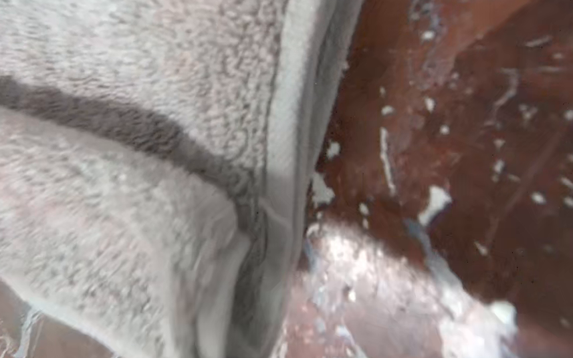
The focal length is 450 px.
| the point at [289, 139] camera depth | 93 millimeters |
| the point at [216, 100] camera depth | 96 millimeters |
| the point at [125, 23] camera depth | 98 millimeters |
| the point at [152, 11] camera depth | 94 millimeters |
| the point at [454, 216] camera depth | 124 millimeters |
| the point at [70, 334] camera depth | 187 millimeters |
